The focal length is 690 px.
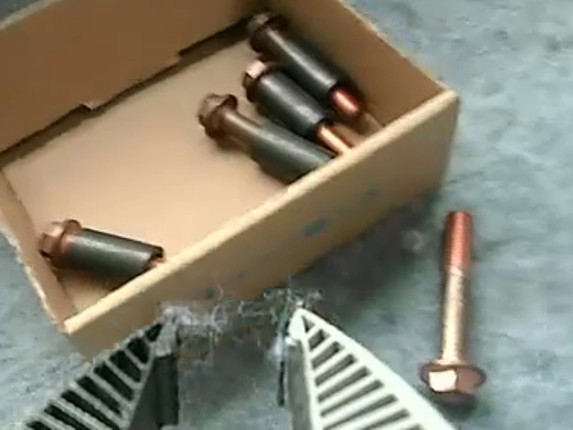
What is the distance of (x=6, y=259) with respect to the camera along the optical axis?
0.28 m

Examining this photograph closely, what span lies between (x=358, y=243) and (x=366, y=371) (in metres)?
0.16

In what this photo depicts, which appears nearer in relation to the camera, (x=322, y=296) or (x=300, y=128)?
(x=322, y=296)

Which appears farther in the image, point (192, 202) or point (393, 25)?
point (393, 25)

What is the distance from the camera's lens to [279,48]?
1.021 feet

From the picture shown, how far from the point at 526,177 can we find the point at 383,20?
0.11m

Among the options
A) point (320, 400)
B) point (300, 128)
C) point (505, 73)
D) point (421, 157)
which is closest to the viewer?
point (320, 400)

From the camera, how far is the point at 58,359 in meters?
0.25

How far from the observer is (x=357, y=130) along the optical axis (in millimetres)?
296

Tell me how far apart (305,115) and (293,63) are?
1.28 inches

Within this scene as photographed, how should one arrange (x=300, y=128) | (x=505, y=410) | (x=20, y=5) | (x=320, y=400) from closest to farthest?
1. (x=320, y=400)
2. (x=505, y=410)
3. (x=300, y=128)
4. (x=20, y=5)

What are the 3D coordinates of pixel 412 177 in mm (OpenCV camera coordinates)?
(46, -14, 261)

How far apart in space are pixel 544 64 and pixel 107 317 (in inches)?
8.47

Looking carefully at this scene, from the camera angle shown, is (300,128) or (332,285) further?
(300,128)

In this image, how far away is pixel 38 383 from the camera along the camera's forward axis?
9.72 inches

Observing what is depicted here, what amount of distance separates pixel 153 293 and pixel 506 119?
16.7 cm

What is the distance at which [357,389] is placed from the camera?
10.3 cm

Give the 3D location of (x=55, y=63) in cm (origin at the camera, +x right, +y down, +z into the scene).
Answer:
(-10.2, -6.7, 29.7)

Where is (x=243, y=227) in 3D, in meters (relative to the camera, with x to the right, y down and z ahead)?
(-0.014, 0.004, 0.217)

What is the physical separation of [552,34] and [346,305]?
0.16m

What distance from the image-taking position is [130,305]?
0.688ft

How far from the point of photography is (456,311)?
240 millimetres

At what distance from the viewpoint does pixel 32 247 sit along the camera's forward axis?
24.4 centimetres
